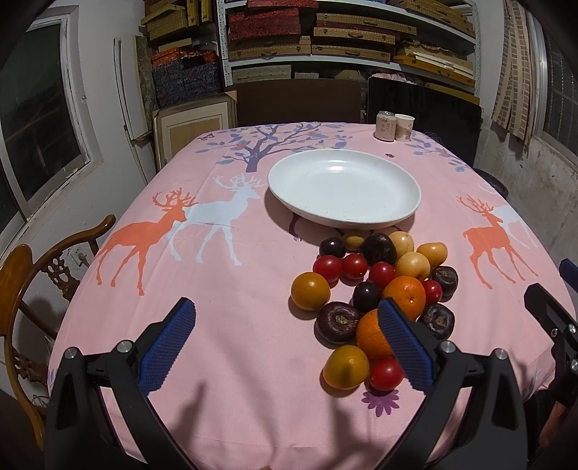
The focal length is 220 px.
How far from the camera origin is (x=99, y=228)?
0.499 meters

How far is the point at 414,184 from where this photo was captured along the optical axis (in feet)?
1.080

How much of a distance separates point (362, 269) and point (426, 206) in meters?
0.223

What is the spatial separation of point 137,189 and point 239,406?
1.627 metres

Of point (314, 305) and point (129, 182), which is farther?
point (129, 182)

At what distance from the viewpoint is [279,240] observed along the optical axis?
0.297 meters

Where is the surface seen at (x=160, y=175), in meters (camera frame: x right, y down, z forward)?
(-0.303, -0.151, 0.461)

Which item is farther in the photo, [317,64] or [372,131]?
[317,64]

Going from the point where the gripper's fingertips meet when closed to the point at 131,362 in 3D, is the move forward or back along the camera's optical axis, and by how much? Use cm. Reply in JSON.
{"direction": "back", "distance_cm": 7.4}

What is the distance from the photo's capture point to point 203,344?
189 mm

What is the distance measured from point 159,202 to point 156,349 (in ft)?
1.206

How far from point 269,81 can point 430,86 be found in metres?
1.154

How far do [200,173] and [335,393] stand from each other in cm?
46.6

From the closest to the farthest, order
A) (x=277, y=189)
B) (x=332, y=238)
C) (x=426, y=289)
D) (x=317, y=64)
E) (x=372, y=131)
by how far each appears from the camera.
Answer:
(x=426, y=289) → (x=332, y=238) → (x=277, y=189) → (x=372, y=131) → (x=317, y=64)

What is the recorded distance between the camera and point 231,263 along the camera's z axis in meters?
0.266

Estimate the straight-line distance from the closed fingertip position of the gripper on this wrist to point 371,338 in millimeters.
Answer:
87

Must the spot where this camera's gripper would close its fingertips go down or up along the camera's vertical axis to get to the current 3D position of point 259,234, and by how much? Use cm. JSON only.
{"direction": "up", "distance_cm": 4.0}

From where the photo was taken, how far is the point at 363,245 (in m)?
0.250

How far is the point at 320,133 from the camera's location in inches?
24.91

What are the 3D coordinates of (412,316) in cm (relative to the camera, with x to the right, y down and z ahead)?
(11.8, 7.3, 17.4)

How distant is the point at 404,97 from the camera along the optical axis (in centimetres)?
107.3

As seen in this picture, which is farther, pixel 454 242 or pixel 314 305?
pixel 454 242

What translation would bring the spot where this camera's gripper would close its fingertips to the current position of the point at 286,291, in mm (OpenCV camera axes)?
(1, 23, 105)

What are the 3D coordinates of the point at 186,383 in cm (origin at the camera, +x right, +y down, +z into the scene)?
(-9.0, 13.2, 15.6)

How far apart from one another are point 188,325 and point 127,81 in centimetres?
172.2

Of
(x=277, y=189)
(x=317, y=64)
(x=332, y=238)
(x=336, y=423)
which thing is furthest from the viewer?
(x=317, y=64)

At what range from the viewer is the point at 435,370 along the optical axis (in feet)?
0.177
